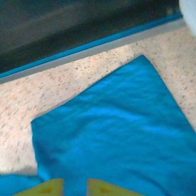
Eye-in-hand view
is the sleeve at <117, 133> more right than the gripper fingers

Yes.

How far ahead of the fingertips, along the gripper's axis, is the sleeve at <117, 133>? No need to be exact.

About 6 in.

